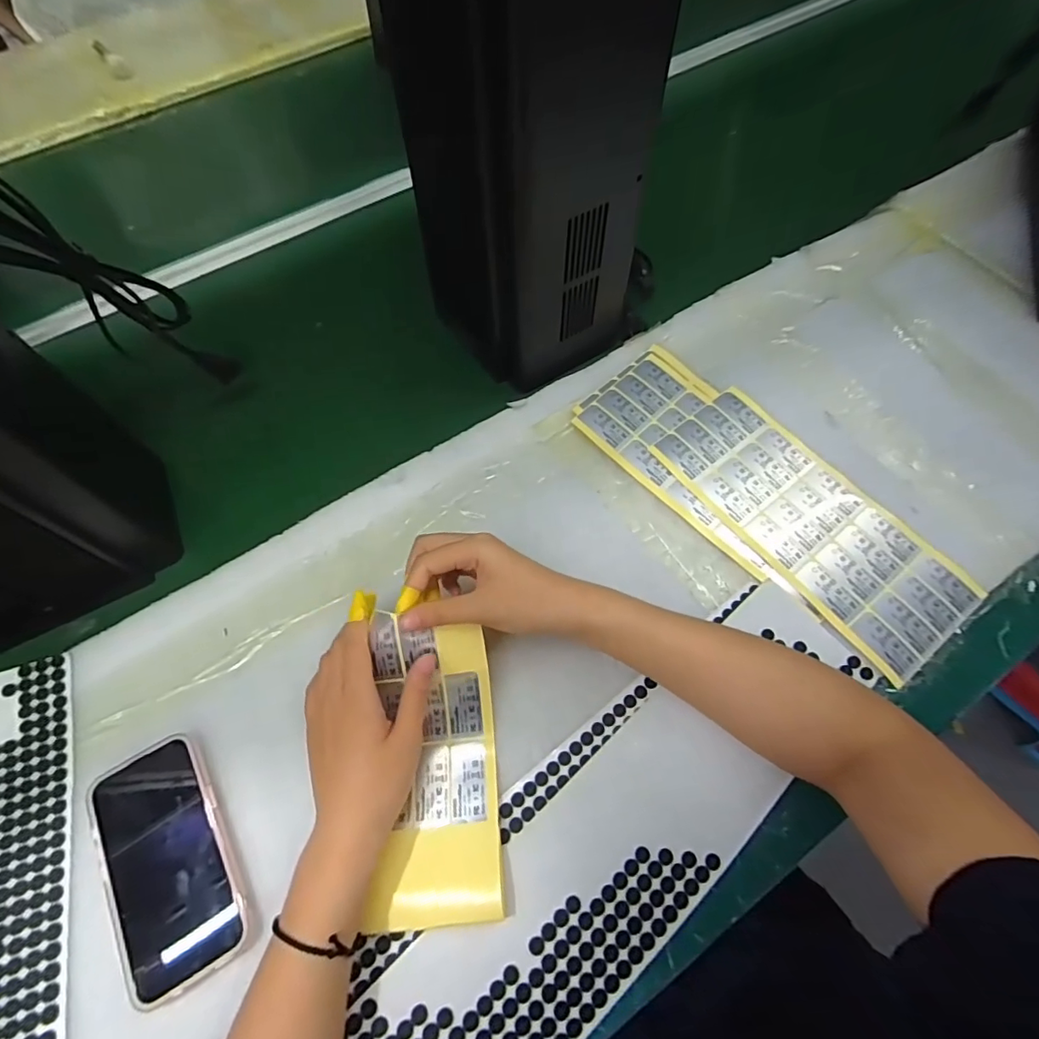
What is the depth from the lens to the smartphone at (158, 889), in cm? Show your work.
Edges: (140, 753), (193, 983)
Physical size across the line of sight ≈ 16.1 cm
Apparent size = sqrt((193 - 140)^2 + (983 - 753)^2) = 236 px
Focal length ≈ 530 px
Distance from the camera = focal length * physical size / apparent size = 530 * 16.1 / 236 = 36.2 cm
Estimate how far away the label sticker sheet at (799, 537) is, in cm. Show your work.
Edges: (697, 410), (944, 641)
Physical size across the line of sight ≈ 29.8 cm
Apparent size = sqrt((944 - 697)^2 + (641 - 410)^2) = 338 px
Distance from the camera = focal length * physical size / apparent size = 530 * 29.8 / 338 = 46.7 cm
